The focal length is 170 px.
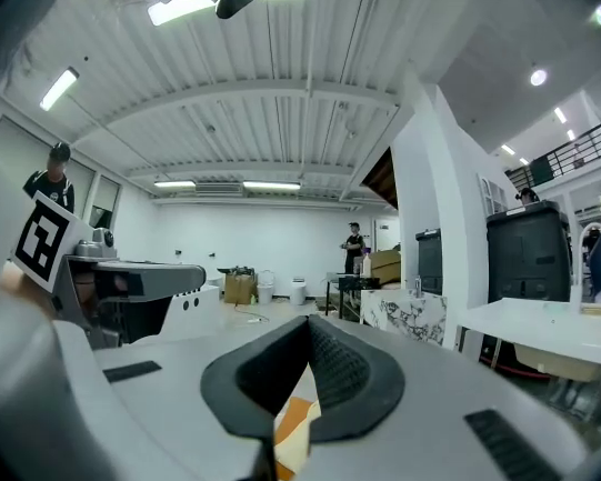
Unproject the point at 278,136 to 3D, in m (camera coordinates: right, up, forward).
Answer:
(-0.367, 1.653, 2.377)

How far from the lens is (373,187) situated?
326.7 centimetres

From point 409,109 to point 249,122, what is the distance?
210.2 centimetres

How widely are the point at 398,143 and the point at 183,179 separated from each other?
460.9cm

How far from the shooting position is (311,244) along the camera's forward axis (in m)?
4.521

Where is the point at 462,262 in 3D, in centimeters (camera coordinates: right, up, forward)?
(96.1, -14.3, 74.6)

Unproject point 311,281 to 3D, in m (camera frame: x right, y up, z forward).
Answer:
(0.292, -1.101, 4.400)

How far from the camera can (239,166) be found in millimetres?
3057

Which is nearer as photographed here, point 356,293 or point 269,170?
point 356,293

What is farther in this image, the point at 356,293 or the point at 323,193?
the point at 323,193

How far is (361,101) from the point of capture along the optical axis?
1405 millimetres

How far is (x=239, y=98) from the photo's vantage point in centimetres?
164.2

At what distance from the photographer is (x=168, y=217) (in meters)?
4.550

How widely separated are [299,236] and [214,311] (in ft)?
9.400

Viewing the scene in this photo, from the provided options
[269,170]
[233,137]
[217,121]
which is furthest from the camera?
[269,170]

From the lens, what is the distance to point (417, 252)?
1652 millimetres

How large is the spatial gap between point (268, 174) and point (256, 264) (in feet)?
7.670

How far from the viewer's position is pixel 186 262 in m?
4.405

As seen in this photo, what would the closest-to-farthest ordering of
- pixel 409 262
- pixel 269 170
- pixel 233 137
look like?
pixel 409 262
pixel 233 137
pixel 269 170

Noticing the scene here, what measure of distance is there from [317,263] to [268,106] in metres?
3.676

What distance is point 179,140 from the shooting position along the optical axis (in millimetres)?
2347

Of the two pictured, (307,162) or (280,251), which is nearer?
(307,162)

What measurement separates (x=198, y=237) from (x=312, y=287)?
3.565m
